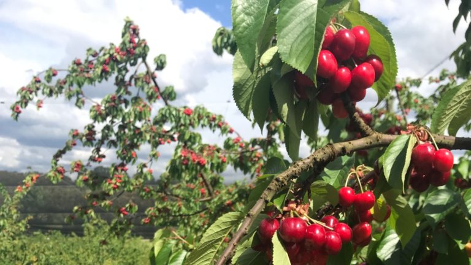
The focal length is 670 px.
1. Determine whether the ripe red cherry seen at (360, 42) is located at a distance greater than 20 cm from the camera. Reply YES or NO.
YES
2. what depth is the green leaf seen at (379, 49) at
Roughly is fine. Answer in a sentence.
From the lens, the green leaf seen at (379, 49) is about 53 cm away.
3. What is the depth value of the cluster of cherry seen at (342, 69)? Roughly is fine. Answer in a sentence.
The camera sees the cluster of cherry seen at (342, 69) at a depth of 51 cm.
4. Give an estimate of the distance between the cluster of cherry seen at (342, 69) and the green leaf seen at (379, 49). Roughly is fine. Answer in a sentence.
The vector from the cluster of cherry seen at (342, 69) to the green leaf seen at (379, 49) has a length of 5 cm.
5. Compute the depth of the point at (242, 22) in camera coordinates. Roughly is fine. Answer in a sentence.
The camera sees the point at (242, 22) at a depth of 46 cm.
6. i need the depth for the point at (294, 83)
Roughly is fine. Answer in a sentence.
From the lens, the point at (294, 83) is about 52 cm away.
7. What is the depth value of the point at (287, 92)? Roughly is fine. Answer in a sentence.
By my estimate, the point at (287, 92) is 51 cm from the camera.
